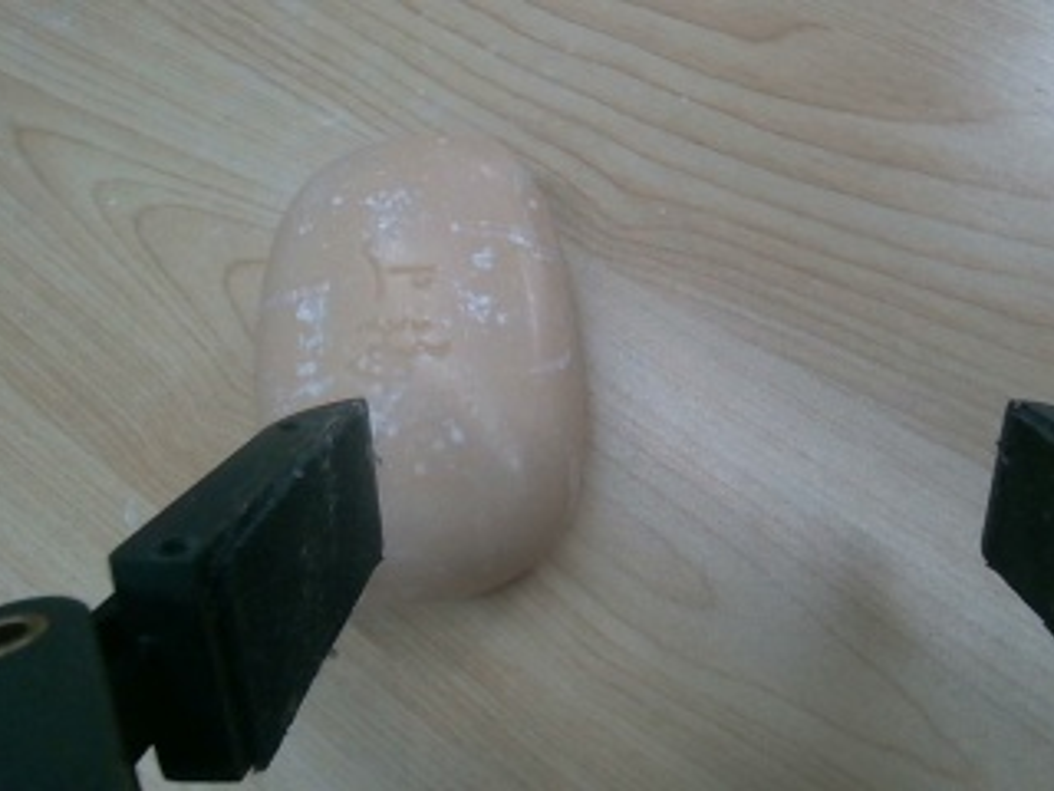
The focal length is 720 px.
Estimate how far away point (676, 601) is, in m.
0.127
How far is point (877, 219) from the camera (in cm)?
15.4
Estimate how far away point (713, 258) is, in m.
0.153
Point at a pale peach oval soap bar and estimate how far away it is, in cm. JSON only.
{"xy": [419, 321], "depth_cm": 11.9}
